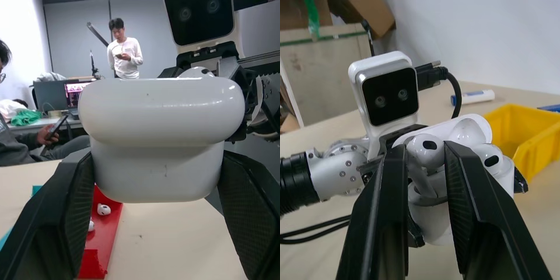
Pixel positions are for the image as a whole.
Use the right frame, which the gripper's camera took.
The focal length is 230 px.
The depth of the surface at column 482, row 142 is 11.7 cm.
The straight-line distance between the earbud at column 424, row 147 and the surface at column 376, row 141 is 10.6 cm.
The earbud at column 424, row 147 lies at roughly 9.9 cm from the camera.
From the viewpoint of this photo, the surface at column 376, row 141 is 19.8 cm away.
